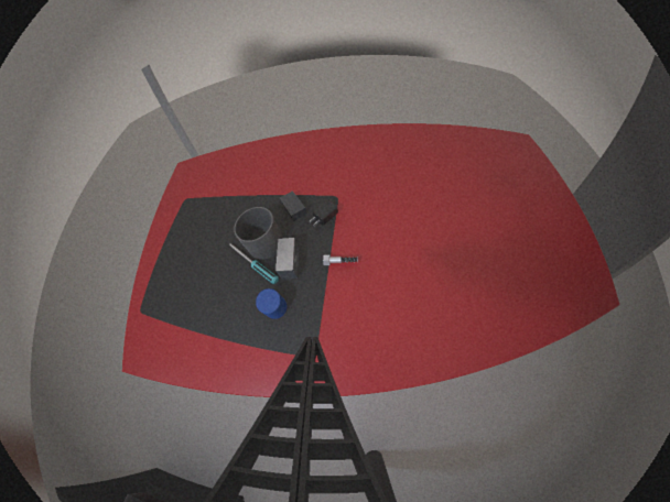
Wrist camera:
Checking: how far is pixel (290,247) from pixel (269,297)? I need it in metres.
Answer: 0.102 m.
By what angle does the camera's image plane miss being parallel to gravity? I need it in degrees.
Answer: 61 degrees.
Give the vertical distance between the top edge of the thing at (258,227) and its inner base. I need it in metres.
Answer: 0.067 m.
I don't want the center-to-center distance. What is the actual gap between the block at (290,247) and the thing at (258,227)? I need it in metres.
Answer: 0.008 m.
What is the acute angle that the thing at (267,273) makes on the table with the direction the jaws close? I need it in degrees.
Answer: 36 degrees.
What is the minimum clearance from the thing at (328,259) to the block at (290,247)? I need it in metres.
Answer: 0.050 m.
